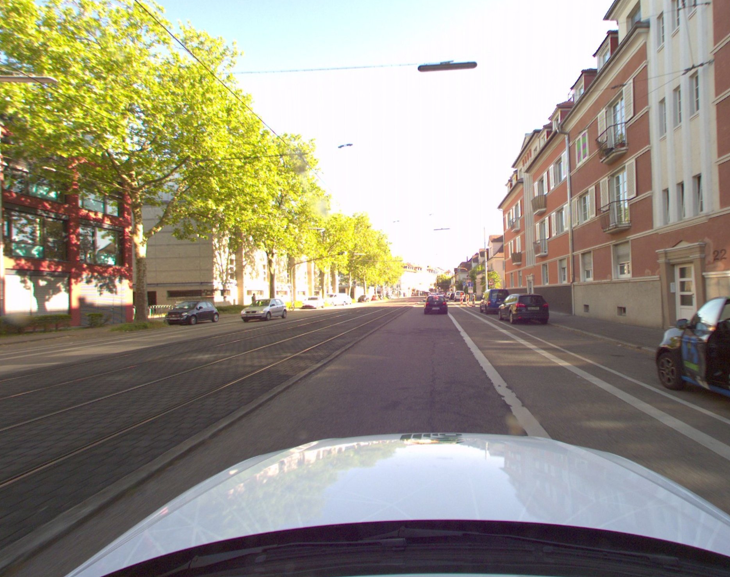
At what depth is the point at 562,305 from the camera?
72.3ft

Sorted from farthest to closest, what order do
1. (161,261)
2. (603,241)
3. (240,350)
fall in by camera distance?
1. (161,261)
2. (603,241)
3. (240,350)

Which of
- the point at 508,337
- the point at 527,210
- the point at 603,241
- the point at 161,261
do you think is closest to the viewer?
the point at 508,337

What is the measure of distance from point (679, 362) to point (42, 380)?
10774mm

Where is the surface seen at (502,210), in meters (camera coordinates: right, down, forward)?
(15.57, -8.60, 40.55)

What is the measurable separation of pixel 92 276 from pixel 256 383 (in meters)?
24.3

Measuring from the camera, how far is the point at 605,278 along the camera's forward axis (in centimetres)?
1627

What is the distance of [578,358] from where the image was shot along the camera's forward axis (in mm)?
8083

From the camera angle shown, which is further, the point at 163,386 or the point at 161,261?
the point at 161,261

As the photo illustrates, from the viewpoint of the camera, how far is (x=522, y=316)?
16.7 meters

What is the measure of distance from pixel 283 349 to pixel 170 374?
10.2ft

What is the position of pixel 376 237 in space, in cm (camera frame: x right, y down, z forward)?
(257, -903, 6833)

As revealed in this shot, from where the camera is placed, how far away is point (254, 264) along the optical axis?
151 ft

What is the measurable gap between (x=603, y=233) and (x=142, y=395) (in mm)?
18062

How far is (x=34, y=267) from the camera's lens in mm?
22605

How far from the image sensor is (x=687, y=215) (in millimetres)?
10367

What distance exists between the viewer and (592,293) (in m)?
17.6

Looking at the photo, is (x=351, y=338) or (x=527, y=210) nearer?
(x=351, y=338)

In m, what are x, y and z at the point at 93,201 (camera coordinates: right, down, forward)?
(-16.28, -5.25, 26.36)

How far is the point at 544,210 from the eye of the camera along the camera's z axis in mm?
25061

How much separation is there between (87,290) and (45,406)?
910 inches

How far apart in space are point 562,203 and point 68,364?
76.5ft
